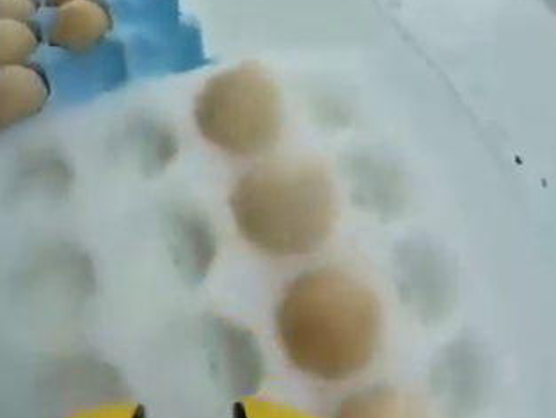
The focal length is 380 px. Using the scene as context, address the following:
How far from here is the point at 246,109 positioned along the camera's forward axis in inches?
6.49

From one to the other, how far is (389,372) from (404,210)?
3.00 inches

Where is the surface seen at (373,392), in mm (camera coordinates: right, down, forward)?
(40, 68, 129)

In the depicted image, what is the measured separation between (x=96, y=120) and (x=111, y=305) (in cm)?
9.3

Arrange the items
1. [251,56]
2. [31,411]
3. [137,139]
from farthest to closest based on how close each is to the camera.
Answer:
[251,56]
[137,139]
[31,411]

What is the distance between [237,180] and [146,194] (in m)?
0.04

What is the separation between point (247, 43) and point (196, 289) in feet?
0.62

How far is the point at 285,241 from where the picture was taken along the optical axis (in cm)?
14.9

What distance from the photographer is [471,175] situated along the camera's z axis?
0.792 ft

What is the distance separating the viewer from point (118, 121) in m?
0.17

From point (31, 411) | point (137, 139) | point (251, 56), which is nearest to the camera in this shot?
point (31, 411)

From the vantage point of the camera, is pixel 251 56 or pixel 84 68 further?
pixel 251 56

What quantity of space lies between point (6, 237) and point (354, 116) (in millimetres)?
188

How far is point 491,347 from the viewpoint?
6.33 inches

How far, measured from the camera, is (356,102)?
20.4cm

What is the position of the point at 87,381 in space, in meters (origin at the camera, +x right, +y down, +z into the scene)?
(-0.071, 0.068, 0.120)

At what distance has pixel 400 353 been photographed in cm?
14.2

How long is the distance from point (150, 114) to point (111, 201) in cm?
5.0

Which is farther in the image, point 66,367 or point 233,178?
point 233,178

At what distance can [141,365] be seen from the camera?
0.12 metres

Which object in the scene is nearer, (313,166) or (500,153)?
(313,166)

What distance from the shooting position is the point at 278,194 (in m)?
0.15

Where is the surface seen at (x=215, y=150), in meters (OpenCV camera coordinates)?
(-0.028, -0.027, 0.168)
